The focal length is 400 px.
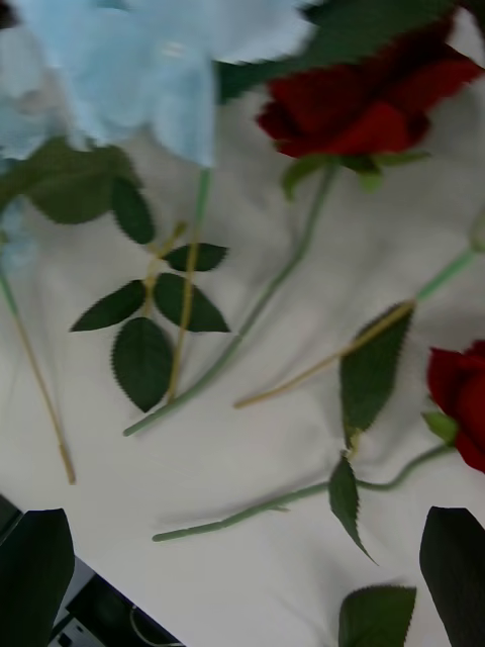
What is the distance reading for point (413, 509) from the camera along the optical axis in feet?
0.779

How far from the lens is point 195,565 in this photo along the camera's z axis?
0.313 metres

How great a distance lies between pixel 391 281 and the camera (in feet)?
0.708

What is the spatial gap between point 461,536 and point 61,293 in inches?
11.71

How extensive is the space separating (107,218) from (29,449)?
0.751ft

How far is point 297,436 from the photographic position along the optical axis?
0.256 meters

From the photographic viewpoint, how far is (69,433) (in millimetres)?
336

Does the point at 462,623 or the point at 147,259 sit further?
the point at 147,259

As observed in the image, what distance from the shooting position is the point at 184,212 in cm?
25.3

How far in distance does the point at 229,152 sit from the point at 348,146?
0.090 meters

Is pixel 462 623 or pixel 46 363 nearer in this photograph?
pixel 462 623

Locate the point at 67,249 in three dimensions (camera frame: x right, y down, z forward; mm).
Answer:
(-127, -56, 295)

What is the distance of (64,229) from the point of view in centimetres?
29.2

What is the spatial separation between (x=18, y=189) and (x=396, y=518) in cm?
32.4

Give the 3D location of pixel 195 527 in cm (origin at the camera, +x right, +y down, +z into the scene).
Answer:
(-3.2, 15.6, 30.5)

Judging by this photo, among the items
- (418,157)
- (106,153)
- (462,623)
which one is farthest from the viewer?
(106,153)

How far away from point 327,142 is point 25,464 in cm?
37.2

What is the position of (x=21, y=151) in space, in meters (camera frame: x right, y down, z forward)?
(-0.129, -0.104, 0.236)

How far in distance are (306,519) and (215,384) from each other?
109 mm

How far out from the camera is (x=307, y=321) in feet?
0.782

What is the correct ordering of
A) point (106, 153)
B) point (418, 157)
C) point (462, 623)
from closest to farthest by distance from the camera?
point (462, 623), point (418, 157), point (106, 153)

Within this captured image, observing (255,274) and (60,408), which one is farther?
(60,408)

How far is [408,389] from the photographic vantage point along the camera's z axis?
0.736ft
